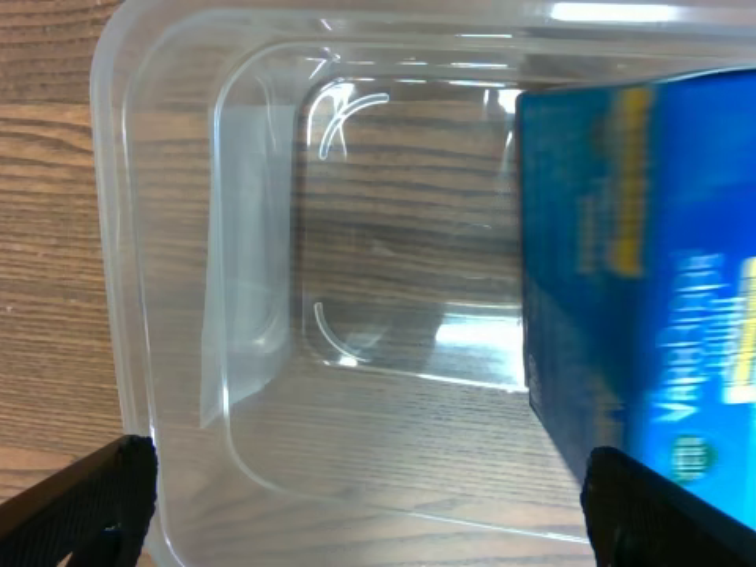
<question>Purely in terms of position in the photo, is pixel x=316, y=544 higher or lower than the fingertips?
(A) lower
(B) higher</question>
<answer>(A)</answer>
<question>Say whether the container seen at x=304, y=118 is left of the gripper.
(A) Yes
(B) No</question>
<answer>(A)</answer>
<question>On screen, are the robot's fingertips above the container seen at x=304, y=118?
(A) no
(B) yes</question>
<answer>(A)</answer>
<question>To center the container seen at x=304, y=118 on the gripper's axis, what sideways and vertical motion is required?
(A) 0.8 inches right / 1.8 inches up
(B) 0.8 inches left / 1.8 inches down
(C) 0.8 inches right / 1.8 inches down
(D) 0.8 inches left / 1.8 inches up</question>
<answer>(D)</answer>
